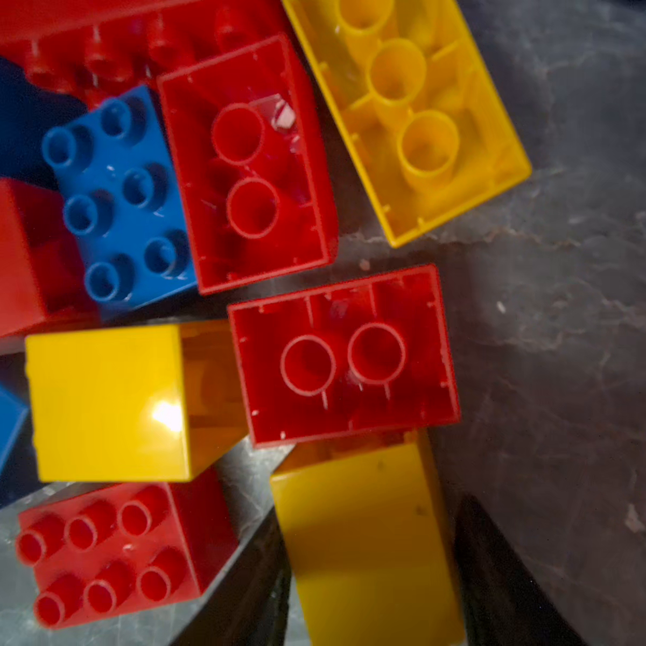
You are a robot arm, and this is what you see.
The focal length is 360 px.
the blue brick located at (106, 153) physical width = 0.03 m
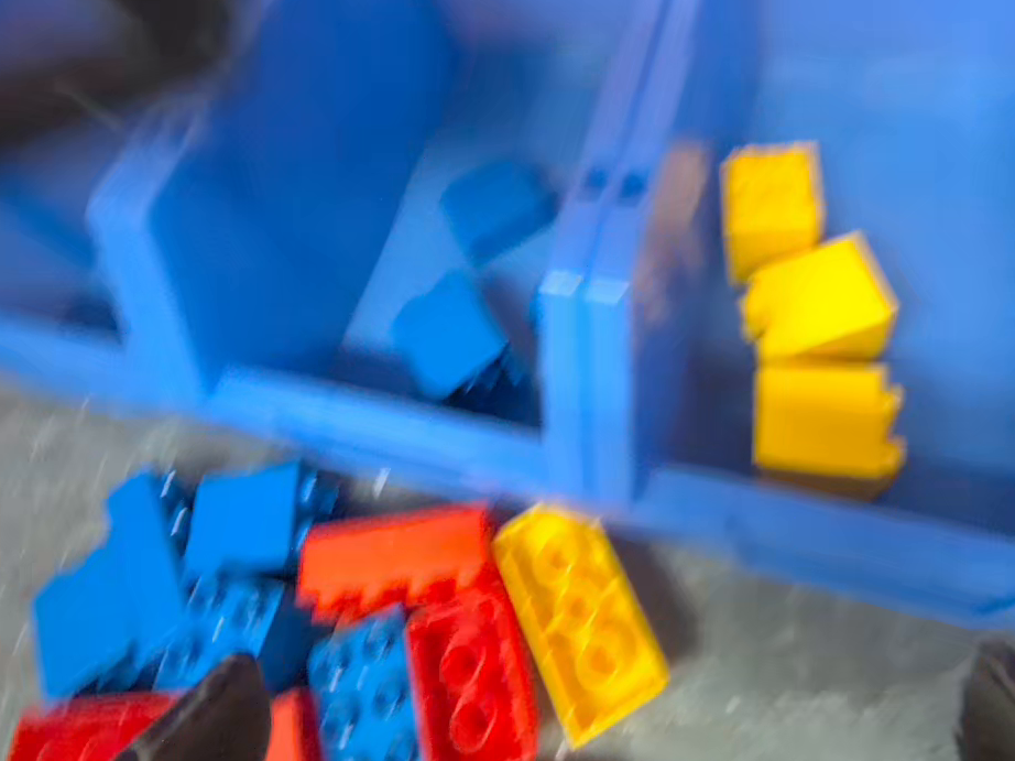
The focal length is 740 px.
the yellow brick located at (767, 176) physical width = 0.04 m
